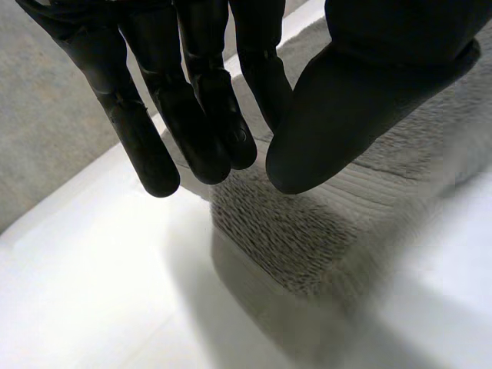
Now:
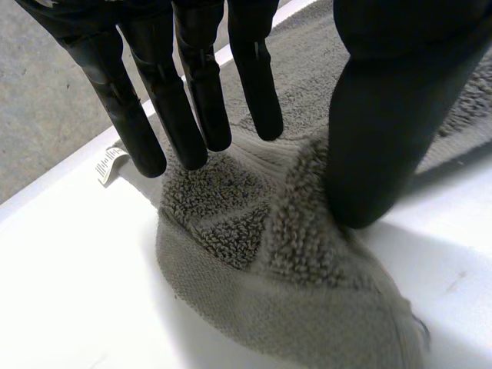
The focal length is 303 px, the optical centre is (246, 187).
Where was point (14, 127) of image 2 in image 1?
[64, 124]
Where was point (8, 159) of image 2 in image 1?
[58, 152]
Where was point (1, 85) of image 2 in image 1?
[53, 87]
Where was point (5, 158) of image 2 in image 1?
[56, 152]
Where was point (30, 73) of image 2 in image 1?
[77, 75]
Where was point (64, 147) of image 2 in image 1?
[106, 141]
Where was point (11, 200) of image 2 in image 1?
[63, 189]
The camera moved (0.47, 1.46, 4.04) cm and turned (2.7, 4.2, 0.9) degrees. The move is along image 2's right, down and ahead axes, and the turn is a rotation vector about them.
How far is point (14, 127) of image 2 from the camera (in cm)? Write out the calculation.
Match in image 1: (64, 124)
Lens distortion: small
Without the rotation = (64, 124) rotated by (-2.7, -4.2, -0.9) degrees = (33, 139)
Disparity in x = 33 − 14 = 19 px
Pixels from centre = 33 − 246 = -213 px
Depth = (focal length × move right − pixels from centre × move ahead) / disparity = (303 × 0.47 − (-213) × 4.04) / 19 = (142.41 − (-860.52)) / 19 = 1002.93 / 19 = 52.8 cm
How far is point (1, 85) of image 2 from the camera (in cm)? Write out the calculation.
Match in image 1: (53, 87)
Lens distortion: small
Without the rotation = (53, 87) rotated by (-2.7, -4.2, -0.9) degrees = (22, 101)
Disparity in x = 22 − 1 = 21 px
Pixels from centre = 22 − 246 = -224 px
Depth = (focal length × move right − pixels from centre × move ahead) / disparity = (303 × 0.47 − (-224) × 4.04) / 21 = (142.41 − (-904.96)) / 21 = 1047.37 / 21 = 49.9 cm
